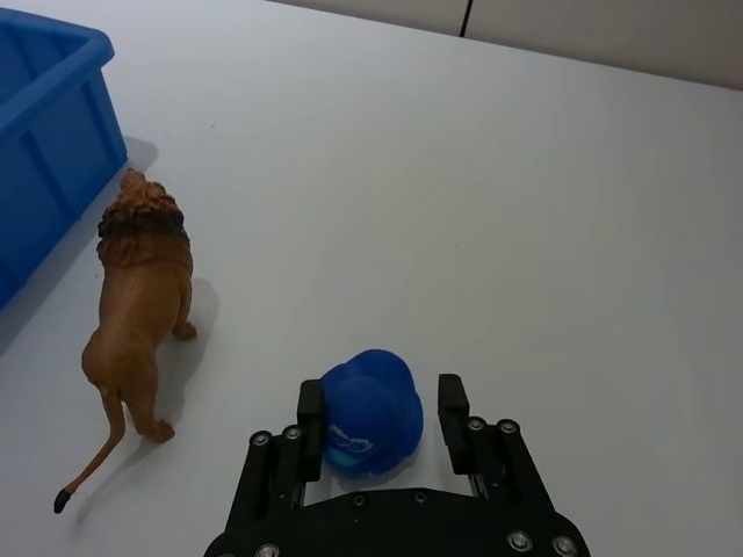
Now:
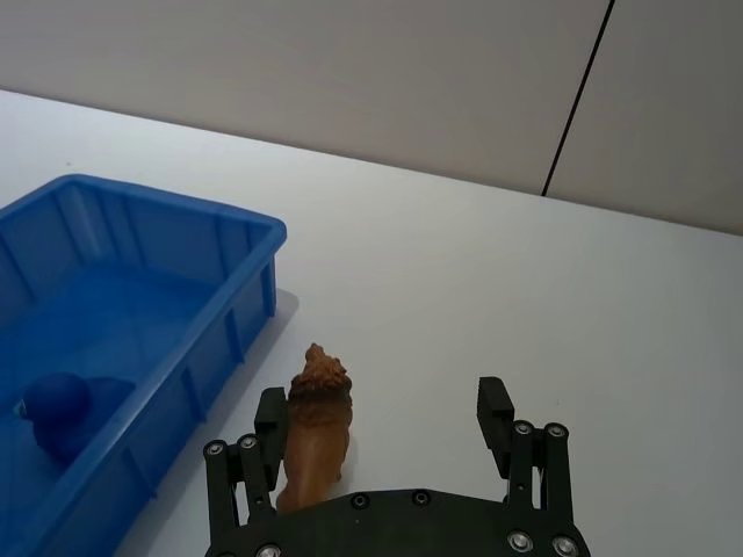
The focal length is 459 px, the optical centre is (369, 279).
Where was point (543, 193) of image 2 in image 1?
[461, 34]
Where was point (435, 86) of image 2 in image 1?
out of view
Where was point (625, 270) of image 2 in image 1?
[543, 114]
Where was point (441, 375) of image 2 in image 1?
[328, 225]
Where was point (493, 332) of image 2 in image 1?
[393, 178]
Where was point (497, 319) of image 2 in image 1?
[398, 165]
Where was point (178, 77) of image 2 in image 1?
out of view
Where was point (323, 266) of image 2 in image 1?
[192, 113]
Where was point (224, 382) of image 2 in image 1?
[52, 242]
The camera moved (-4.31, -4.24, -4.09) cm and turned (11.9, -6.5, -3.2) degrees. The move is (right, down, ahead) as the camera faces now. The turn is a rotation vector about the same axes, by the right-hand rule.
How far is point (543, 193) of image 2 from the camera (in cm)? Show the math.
Match in image 1: (461, 34)
Lens distortion: small
Corrected for the turn = (461, 34) rotated by (-11.9, 6.5, 3.2) degrees = (517, 147)
Disparity in y = 147 − 193 = -46 px
Pixels from centre = 147 − 279 = -132 px
Depth = (focal length × move down − pixels from centre × move ahead) / disparity = (459 × (-4.24) − (-132) × (-4.09)) / (-46) = (-1946.16 − 539.88) / (-46) = -2486.04 / (-46) = 54.0 cm
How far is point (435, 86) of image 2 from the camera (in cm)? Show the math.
Match in image 1: out of view, so can't triangulate
Estimated depth ≈ 48.6 cm
